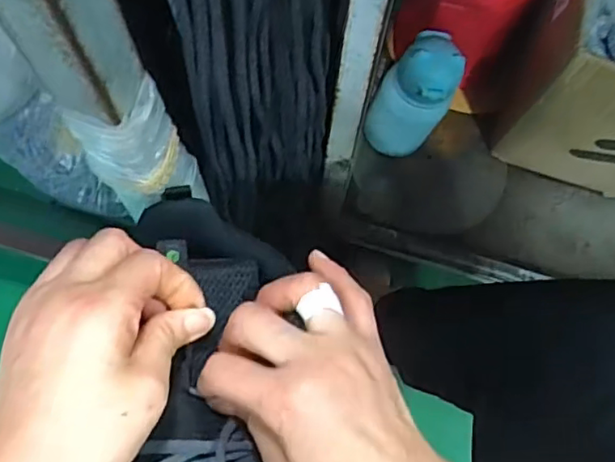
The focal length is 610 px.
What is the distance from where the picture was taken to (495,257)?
787 mm

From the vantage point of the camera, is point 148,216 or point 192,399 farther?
point 148,216

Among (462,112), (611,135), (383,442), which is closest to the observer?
(383,442)

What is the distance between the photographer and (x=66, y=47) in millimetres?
213

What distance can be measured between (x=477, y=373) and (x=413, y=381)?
0.344ft

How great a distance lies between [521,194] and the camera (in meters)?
0.79

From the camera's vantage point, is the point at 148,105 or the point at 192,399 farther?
the point at 192,399

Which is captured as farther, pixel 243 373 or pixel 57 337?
pixel 243 373

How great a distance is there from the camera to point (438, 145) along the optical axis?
78.7 centimetres

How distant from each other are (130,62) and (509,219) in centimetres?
63.2

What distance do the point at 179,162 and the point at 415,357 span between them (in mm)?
355

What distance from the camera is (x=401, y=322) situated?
64.2 cm

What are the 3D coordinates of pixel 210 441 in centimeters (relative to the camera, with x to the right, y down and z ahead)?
(-4.9, 10.7, 31.0)

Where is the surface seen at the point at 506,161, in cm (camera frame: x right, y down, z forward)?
(25.6, -8.9, 78.3)

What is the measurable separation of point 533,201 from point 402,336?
29.3 cm

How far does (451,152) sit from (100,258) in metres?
0.59

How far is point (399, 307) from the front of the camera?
64.9cm

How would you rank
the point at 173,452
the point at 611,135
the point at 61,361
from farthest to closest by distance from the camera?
the point at 611,135 > the point at 173,452 > the point at 61,361

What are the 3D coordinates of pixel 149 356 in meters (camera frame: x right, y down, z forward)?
(-0.069, 0.055, 0.267)

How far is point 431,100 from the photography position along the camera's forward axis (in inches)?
25.26

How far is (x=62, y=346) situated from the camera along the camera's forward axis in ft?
0.79

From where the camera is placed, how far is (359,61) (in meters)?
0.40

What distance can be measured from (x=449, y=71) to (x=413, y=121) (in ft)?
0.27
